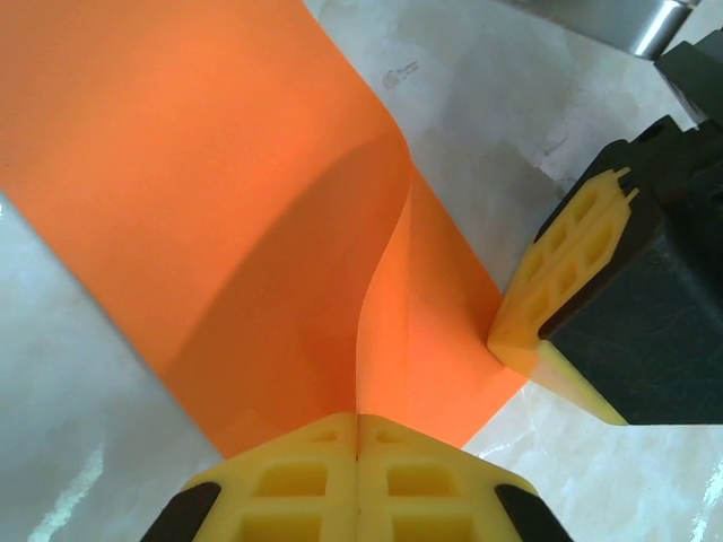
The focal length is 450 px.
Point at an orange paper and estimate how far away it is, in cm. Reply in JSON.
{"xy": [199, 155], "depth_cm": 12.1}
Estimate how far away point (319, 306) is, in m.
0.129
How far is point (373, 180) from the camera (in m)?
0.136
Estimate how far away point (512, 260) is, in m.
0.150
